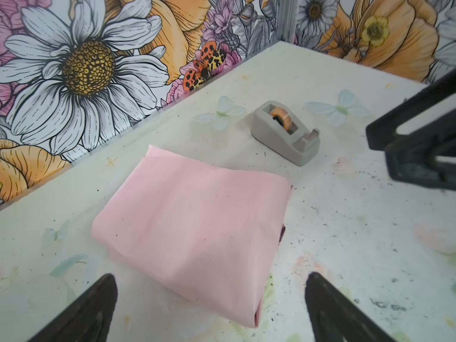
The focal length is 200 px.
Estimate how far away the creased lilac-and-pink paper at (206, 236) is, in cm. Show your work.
True size ≈ 20.4 cm
Edge pixels: (102, 210), (274, 253)
Size in the image = √((274 - 102)² + (253 - 210)²) = 177 px
Depth = focal length · true size / size in the image = 200 · 20.4 / 177 = 23.1 cm
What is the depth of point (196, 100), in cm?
49.2
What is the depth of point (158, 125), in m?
0.457
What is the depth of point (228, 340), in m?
0.219
